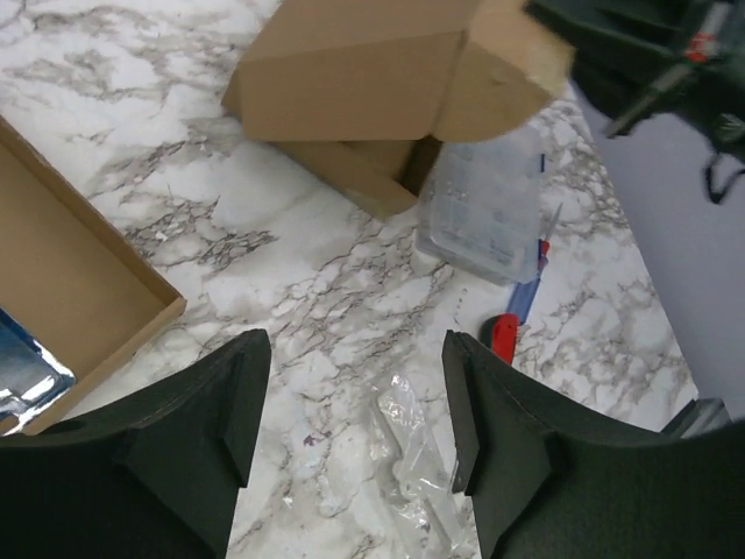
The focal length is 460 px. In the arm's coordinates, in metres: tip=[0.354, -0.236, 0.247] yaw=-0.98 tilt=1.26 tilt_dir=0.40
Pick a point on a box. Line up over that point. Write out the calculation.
Box: at (357, 86)
Going straight down, the gripper lands at: (209, 399)
Error right in the image: about 0.035 m
Error up in the image: about 0.178 m
Image right, in the arm's axes = (cos(yaw), sin(yaw)) = (cos(-0.98), sin(-0.98)) = (0.557, -0.830)
Image up, in the arm's axes = (-sin(yaw), cos(yaw)) = (0.830, 0.557)
Move = error right * image right + error up * image up = 0.035 * (0.557, -0.830) + 0.178 * (0.830, 0.557) = (0.167, 0.070) m
Goal = tip + move = (0.354, -0.236) + (0.167, 0.070) = (0.521, -0.166) m
Distance to move = sqrt(0.167^2 + 0.070^2) = 0.181 m
Lined up already (within 0.02 m)? 0.181 >= 0.02, so no
